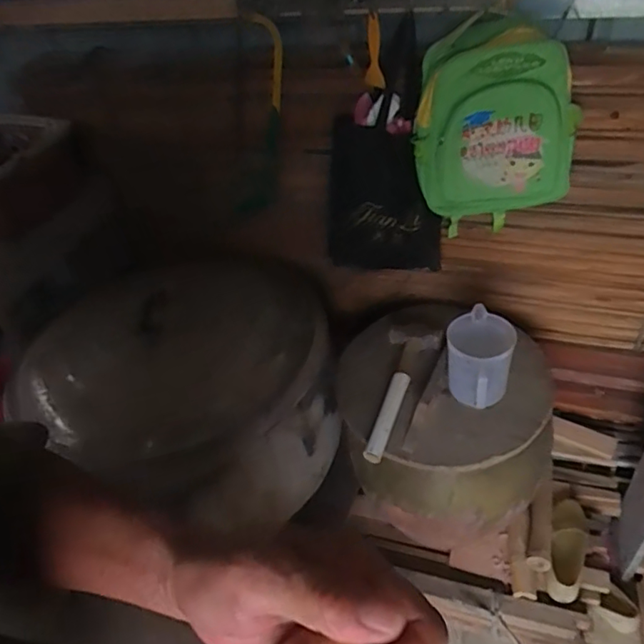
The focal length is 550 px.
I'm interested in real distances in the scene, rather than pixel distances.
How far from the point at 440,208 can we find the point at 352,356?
36.0cm

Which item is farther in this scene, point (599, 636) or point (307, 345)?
point (599, 636)

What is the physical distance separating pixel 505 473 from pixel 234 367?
0.542 meters

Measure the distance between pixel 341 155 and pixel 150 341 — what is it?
0.508 meters

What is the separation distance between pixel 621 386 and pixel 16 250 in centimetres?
135.6

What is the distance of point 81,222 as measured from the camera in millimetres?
1041

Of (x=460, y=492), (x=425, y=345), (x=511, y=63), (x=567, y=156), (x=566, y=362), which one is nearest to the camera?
(x=511, y=63)

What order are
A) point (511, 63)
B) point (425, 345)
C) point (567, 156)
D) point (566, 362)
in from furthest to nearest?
point (566, 362) → point (425, 345) → point (567, 156) → point (511, 63)

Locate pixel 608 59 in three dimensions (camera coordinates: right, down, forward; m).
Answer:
(0.467, -0.427, 0.885)

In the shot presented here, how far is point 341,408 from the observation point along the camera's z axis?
1157 millimetres

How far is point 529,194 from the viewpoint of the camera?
3.250ft

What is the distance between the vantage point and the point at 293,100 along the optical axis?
1008mm

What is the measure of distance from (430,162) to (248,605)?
87.0 centimetres

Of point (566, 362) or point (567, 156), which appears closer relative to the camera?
point (567, 156)

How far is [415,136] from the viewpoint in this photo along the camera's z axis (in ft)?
3.109

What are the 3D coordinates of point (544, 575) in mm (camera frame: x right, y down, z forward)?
(475, 541, 1173)

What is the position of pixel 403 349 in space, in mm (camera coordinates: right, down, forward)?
(171, 57, 1146)

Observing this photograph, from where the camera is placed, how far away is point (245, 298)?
110.0cm

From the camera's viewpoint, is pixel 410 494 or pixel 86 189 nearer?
pixel 86 189

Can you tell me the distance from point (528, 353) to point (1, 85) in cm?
117.3

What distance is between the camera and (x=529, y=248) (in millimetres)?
1119

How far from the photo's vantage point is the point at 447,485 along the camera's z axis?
103.2 cm

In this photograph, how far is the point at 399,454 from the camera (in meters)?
1.017
